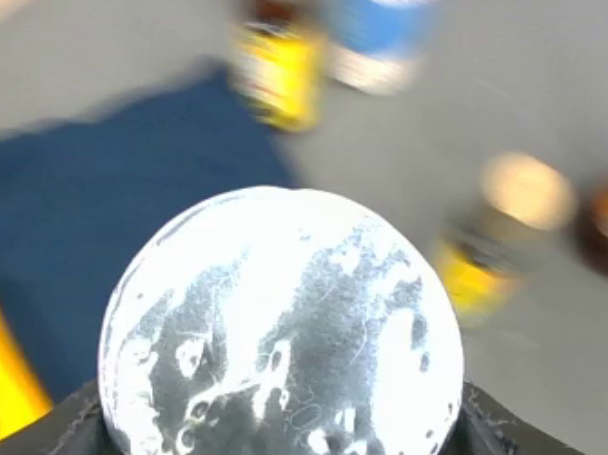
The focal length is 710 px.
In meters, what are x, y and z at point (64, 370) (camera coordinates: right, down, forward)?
(-0.129, 0.077, 0.372)

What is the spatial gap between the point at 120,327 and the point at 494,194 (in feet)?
0.69

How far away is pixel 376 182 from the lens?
448 mm

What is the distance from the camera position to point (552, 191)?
283mm

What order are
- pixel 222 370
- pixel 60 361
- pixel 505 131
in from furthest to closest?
pixel 505 131
pixel 60 361
pixel 222 370

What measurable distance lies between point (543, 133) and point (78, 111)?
0.30 metres

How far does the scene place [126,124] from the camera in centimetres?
43.1

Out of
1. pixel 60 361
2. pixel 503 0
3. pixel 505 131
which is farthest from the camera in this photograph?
pixel 503 0

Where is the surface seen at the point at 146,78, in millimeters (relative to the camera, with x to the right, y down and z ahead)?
(-104, -97, 471)

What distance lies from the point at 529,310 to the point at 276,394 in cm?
34.8

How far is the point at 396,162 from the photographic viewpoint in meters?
0.45

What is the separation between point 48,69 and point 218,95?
12.4 cm

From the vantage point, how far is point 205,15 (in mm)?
489

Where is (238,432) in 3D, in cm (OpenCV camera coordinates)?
(-1.0, 3.0, 10.1)

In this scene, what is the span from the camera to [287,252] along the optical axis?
107 mm

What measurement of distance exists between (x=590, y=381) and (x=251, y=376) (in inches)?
14.04

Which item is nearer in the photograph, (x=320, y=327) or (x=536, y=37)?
(x=320, y=327)

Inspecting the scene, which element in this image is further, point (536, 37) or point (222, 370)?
point (536, 37)

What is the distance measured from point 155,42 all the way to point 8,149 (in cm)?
12.3

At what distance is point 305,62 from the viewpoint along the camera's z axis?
0.40 meters

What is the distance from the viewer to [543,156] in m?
0.46

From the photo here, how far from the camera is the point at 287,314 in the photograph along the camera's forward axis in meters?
0.10

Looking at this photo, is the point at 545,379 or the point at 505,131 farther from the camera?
the point at 505,131
